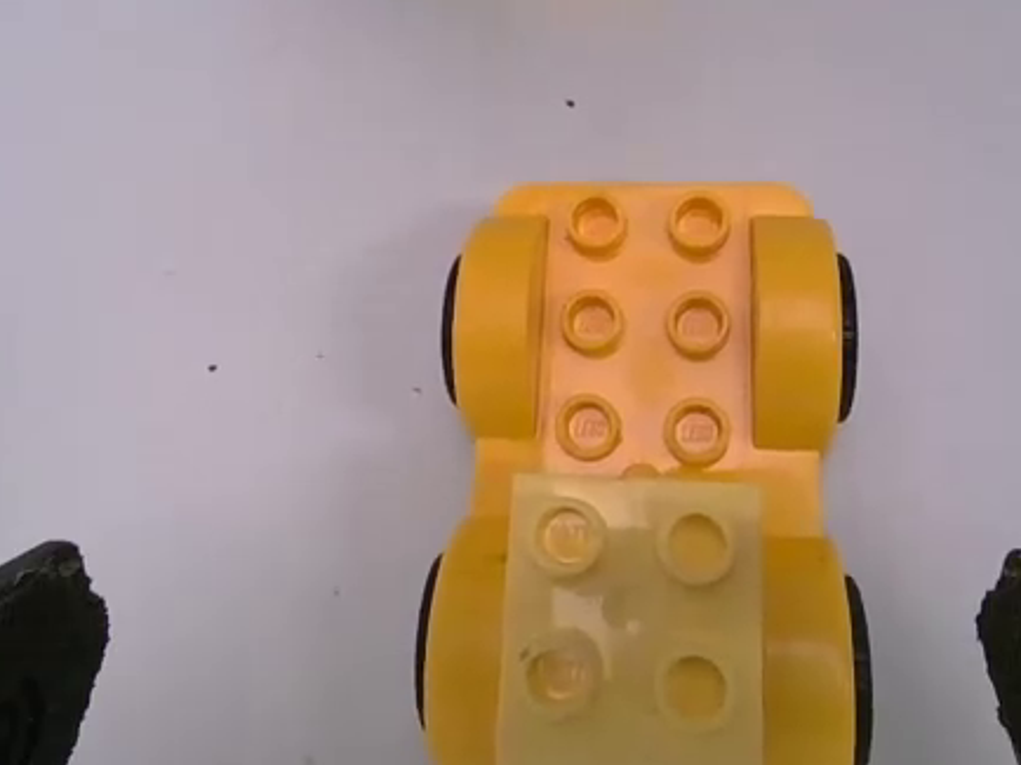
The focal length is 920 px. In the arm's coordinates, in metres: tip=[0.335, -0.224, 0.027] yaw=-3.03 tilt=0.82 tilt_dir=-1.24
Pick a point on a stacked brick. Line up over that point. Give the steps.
Stacked brick: at (629, 716)
Going straight down, the gripper lands at: (573, 597)
Error right in the picture ≈ 0.007 m
Error up in the picture ≈ -0.014 m
Picture right, in the arm's axes = (cos(yaw), sin(yaw)) = (cos(-3.03), sin(-3.03)) = (-0.994, -0.111)
Picture up, in the arm's axes = (-sin(yaw), cos(yaw)) = (0.111, -0.994)
Move = error right · picture right + error up · picture up = 0.007 · (-0.994, -0.111) + (-0.014) · (0.111, -0.994) = (-0.009, 0.013) m
Target = tip + move = (0.335, -0.224) + (-0.009, 0.013) = (0.326, -0.211) m
Distance to move = √((-0.009)² + 0.013²) = 0.016 m
Lined up before the move (within 0.02 m)? 0.016 < 0.02, so yes
